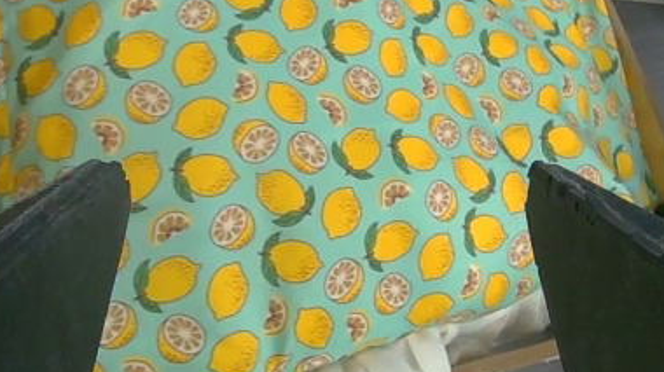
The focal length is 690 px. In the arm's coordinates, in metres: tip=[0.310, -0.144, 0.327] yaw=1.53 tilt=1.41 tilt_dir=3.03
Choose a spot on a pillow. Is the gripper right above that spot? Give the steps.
Pillow: pixel (325, 46)
Spot straight below the gripper: (167, 322)
Gap right in the image ≈ 0.062 m
Gap up in the image ≈ 0.140 m
Image right, in the arm's axes = (cos(yaw), sin(yaw)) = (cos(1.53), sin(1.53)) = (0.041, 0.999)
Image up, in the arm's axes = (-sin(yaw), cos(yaw)) = (-0.999, 0.041)
Move = gap right * image right + gap up * image up = 0.062 * (0.041, 0.999) + 0.140 * (-0.999, 0.041) = (-0.137, 0.068) m
Target = tip + move = (0.310, -0.144) + (-0.137, 0.068) = (0.173, -0.076) m
Distance to move = sqrt((-0.137)^2 + 0.068^2) = 0.153 m
Lined up (within 0.02 m)? 0.153 >= 0.02, so no
